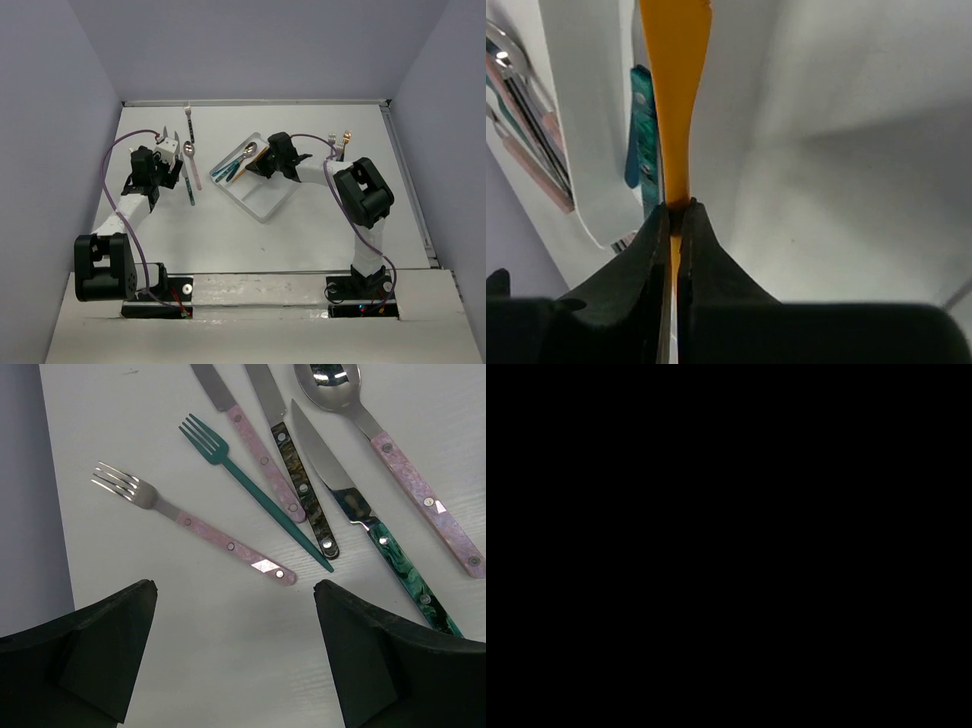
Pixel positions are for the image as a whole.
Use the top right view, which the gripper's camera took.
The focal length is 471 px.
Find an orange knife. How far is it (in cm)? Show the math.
Pixel: (672, 6)
Endpoints: (644, 37), (710, 28)
Apparent size = sqrt((710 - 644)^2 + (37 - 28)^2) = 67 px
True size ≈ 1.4 cm
Depth = focal length * true size / apparent size = 471 * 1.4 / 67 = 9.8 cm
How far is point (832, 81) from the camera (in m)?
0.12
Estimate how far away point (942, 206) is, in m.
0.12
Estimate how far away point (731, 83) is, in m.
0.14
